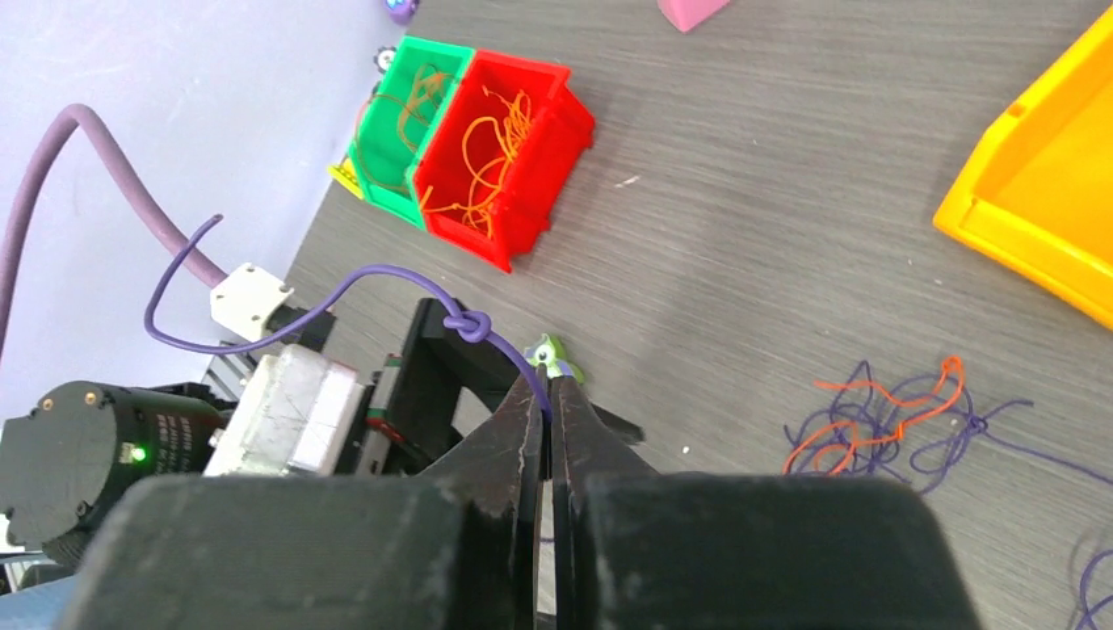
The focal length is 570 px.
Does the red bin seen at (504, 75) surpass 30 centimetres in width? no
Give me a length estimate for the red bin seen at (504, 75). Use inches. about 7 inches
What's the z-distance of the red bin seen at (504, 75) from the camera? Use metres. about 0.54 metres
